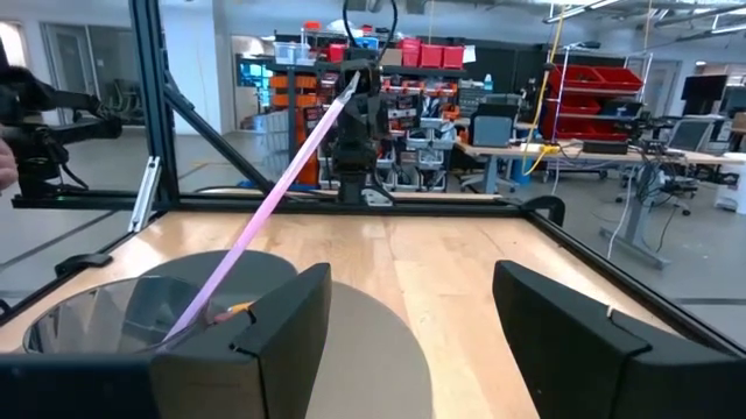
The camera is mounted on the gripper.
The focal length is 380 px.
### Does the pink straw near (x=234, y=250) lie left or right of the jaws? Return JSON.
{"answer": "left"}

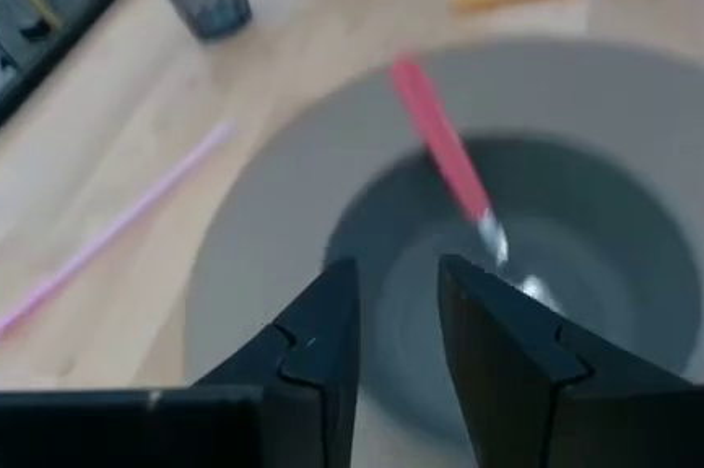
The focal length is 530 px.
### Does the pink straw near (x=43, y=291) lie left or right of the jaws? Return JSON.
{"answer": "left"}

